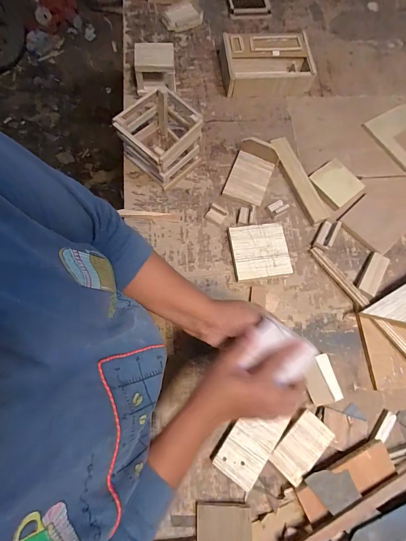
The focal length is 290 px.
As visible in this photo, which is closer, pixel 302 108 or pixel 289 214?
pixel 289 214

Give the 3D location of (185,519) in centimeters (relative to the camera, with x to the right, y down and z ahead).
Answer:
(-2.9, 41.0, 48.1)

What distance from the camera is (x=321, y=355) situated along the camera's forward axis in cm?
55.5

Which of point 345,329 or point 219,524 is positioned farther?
point 345,329

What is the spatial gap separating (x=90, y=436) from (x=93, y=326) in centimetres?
9.7

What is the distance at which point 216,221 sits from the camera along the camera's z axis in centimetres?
63.3

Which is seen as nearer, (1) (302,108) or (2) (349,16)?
(1) (302,108)

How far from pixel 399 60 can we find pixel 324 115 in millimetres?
299

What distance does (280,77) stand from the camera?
71.7 centimetres

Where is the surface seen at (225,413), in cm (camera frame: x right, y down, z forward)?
(2.6, 16.9, 34.5)

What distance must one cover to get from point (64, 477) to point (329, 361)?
47.6cm

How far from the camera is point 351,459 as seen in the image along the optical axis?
0.485m

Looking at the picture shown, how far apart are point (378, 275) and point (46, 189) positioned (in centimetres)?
62.2

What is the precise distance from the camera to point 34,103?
168.6 centimetres

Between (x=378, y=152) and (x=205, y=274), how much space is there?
1.731 feet

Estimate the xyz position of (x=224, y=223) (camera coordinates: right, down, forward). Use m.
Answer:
(0.046, -0.101, 0.635)

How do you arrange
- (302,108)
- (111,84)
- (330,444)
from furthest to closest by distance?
(111,84)
(302,108)
(330,444)

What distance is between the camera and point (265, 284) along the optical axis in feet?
1.962

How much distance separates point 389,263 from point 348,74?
537mm

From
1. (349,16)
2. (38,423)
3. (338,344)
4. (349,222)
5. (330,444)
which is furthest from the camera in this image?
(349,16)

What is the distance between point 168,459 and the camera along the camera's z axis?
330 millimetres

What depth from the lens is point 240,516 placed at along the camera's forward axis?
465mm

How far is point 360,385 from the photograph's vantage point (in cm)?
55.4
